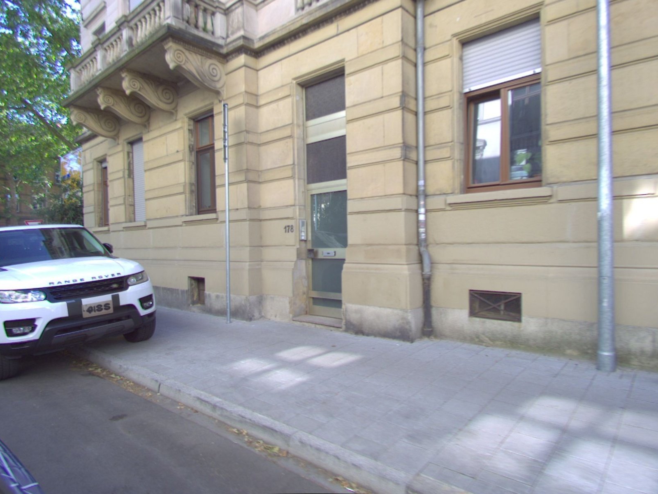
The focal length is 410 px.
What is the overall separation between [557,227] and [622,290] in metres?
0.94

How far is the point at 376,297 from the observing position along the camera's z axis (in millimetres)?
5653

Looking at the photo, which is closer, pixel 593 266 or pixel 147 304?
pixel 593 266

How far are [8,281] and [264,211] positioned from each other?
3.89 metres

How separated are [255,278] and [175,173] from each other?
3309 mm

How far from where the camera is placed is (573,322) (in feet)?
15.0

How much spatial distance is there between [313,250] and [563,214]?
371cm

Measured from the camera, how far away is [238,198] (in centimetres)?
739

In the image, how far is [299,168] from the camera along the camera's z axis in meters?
6.93

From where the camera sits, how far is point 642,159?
4263 mm

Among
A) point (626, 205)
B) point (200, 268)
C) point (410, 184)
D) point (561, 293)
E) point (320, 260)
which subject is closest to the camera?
point (626, 205)

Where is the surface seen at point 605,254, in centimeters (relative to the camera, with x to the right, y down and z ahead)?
(296, 8, 446)

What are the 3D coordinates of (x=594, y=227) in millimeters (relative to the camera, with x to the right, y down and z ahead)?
(2905, -209, 4551)

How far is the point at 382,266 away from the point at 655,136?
10.7 feet

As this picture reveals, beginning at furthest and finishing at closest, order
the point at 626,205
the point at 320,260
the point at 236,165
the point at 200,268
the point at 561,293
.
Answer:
1. the point at 200,268
2. the point at 236,165
3. the point at 320,260
4. the point at 561,293
5. the point at 626,205

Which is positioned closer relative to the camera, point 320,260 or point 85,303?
point 85,303

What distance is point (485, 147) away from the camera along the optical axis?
18.3ft

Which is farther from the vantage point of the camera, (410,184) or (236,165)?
(236,165)

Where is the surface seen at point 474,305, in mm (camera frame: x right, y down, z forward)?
(1863, 723, 5301)

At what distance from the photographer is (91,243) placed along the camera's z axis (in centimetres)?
652

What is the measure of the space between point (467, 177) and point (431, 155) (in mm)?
575

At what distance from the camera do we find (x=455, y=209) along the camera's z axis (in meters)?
5.50

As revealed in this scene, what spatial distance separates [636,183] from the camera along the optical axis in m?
4.28
